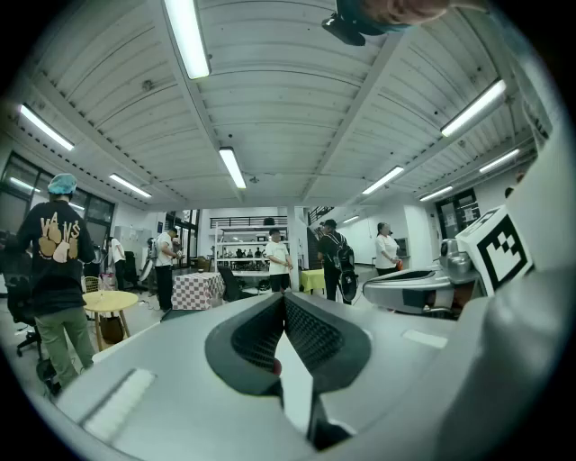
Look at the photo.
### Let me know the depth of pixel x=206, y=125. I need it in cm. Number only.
136

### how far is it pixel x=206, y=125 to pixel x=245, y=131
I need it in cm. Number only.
60

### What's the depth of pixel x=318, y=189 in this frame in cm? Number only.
393

